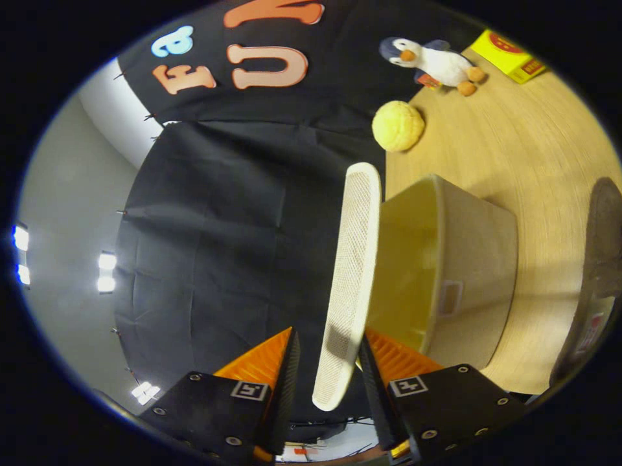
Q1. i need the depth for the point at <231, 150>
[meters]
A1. 1.027 meters from the camera.

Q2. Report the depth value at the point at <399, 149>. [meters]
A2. About 0.517 meters.

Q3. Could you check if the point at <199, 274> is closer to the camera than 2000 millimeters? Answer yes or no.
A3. yes

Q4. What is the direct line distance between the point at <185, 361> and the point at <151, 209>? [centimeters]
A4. It's about 95.4 centimeters.

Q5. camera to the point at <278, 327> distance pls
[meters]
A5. It's 0.820 meters away.

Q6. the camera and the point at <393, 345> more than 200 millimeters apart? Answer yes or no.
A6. no

